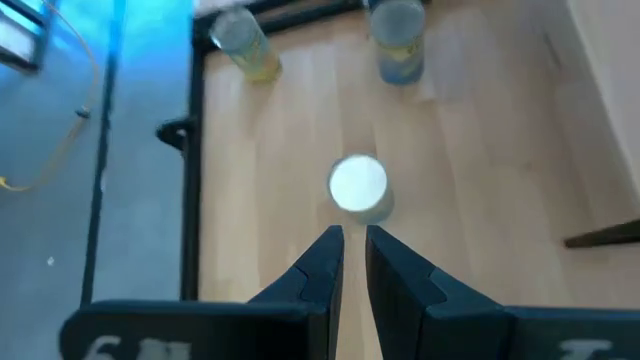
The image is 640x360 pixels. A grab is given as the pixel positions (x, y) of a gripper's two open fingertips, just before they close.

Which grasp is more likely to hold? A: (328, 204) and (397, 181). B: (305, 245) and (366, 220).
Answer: A

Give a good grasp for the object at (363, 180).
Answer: [[331, 209], [392, 168]]

